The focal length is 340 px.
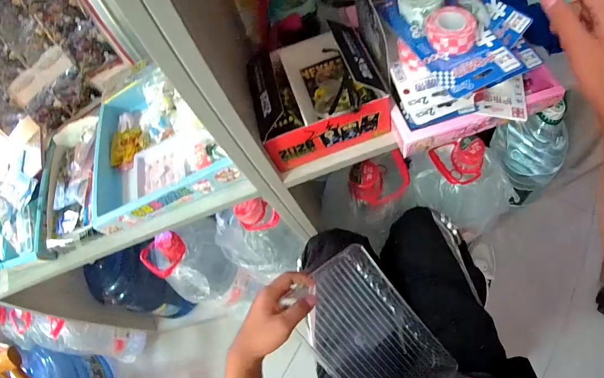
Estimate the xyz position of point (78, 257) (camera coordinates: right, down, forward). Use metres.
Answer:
(-0.355, 0.105, 0.438)

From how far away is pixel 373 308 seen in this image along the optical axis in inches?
20.17

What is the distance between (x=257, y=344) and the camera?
0.392 m

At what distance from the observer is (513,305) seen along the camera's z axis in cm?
91.8

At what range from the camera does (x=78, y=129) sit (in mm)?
488

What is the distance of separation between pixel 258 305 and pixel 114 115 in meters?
0.385

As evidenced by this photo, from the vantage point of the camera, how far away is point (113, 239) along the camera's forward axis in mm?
453

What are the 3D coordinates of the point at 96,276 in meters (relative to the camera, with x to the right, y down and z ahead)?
(-0.558, 0.229, 0.765)

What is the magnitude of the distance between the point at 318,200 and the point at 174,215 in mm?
462

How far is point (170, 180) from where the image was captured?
0.435 metres

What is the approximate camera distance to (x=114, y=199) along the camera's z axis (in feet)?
1.513

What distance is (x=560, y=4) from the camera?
0.191m

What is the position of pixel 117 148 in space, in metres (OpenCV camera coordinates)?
(-0.299, -0.061, 0.486)

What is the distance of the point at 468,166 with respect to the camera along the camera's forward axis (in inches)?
26.34

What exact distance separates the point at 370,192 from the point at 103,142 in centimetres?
53.2
